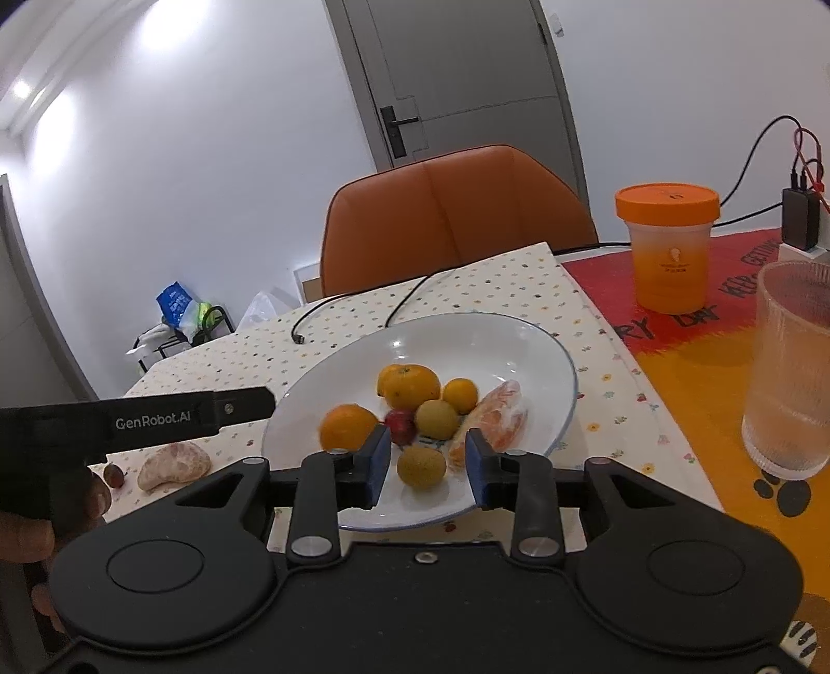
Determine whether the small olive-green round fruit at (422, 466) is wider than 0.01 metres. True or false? True
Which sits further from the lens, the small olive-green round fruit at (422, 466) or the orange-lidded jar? The orange-lidded jar
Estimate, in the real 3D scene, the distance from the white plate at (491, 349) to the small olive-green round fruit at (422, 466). 0.118 metres
